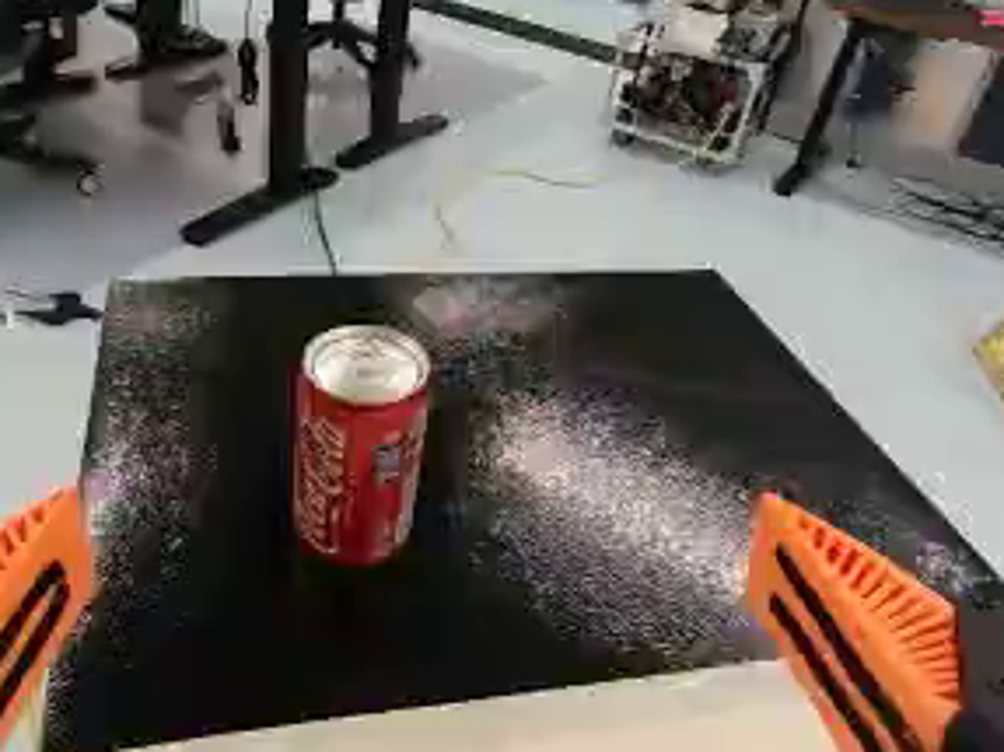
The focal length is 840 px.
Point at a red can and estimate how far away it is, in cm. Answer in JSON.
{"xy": [365, 376], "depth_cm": 35.6}
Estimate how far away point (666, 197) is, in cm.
281.0
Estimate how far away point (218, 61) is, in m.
3.373
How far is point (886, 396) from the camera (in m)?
2.008
